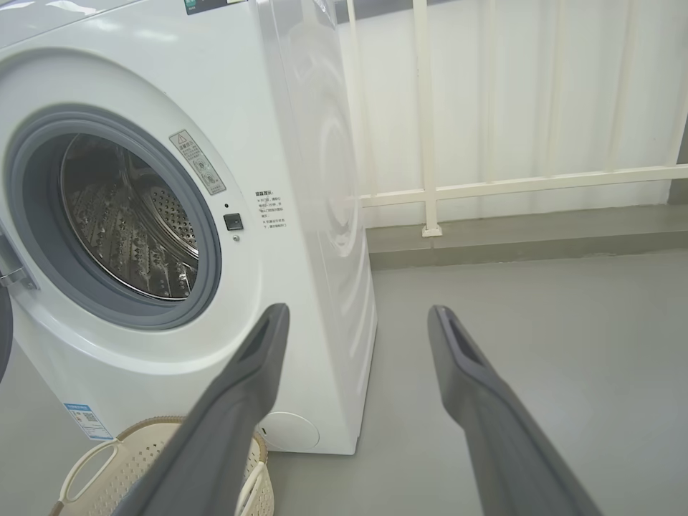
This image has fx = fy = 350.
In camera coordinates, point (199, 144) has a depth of 432 millimeters.
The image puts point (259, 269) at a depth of 483 millimeters.
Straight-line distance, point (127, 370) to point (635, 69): 1560 millimeters.
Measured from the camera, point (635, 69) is 1074 millimeters away.
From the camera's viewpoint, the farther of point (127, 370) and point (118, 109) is point (127, 370).
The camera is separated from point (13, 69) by 428 millimeters.
